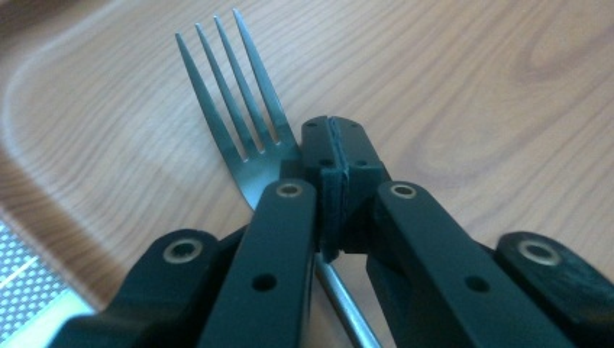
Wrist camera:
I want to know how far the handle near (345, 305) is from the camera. 9.6 cm
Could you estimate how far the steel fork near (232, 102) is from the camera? 9.9 cm
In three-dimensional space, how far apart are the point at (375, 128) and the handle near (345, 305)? 6.0 cm
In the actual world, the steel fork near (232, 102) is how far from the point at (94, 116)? 3.9 cm
